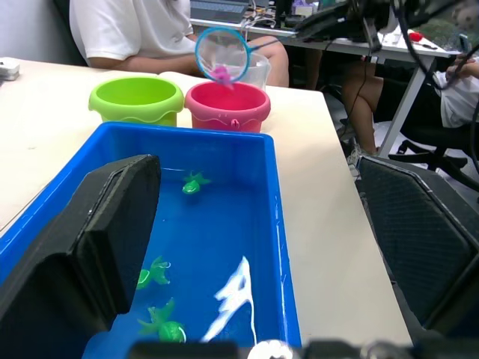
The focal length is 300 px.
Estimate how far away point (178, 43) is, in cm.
92.1
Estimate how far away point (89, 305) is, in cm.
6.2
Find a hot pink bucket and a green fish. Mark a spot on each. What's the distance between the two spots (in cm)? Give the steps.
Hot pink bucket: pixel (243, 112), depth ≈ 35.4 cm
Green fish: pixel (195, 181), depth ≈ 35.2 cm
Offset in the image plane ≈ 10.0 cm
Depth offset = 35.4 - 35.2 = 0.2 cm
Distance = sqrt(offset in the image plane^2 + depth offset^2) = sqrt(10.0^2 + 0.2^2) = 10.0 cm
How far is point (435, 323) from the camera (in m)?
0.066
